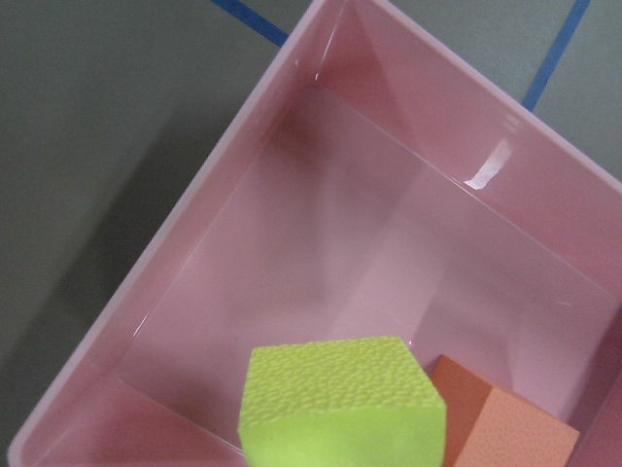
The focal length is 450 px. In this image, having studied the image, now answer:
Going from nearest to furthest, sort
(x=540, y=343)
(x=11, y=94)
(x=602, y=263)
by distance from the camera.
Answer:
1. (x=11, y=94)
2. (x=602, y=263)
3. (x=540, y=343)

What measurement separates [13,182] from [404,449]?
26.7cm

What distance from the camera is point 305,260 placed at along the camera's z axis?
29.2 cm

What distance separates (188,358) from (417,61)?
214 millimetres

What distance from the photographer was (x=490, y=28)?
31.4cm

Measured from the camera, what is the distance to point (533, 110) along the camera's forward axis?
0.320 m

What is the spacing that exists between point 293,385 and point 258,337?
0.528 ft

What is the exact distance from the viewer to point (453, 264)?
1.010ft

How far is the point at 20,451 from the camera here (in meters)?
0.171

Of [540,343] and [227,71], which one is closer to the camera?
[227,71]

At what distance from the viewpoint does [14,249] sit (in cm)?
26.7

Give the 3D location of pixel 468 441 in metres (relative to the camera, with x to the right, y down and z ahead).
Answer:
(0.086, 0.111, 0.244)

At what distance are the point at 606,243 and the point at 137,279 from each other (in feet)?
0.842

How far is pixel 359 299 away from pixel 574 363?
168mm

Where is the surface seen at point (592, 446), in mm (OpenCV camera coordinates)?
(200, 150, 319)

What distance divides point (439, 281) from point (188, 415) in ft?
0.605

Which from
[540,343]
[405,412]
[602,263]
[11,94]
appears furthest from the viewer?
[540,343]

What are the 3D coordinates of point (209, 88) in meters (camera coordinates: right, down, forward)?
(-0.064, -0.092, 0.283)

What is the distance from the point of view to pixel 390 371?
0.432ft

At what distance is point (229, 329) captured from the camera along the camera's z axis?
28.5cm

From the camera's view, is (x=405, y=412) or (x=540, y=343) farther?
(x=540, y=343)

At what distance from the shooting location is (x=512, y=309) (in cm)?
31.5

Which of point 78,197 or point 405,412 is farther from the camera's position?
point 78,197
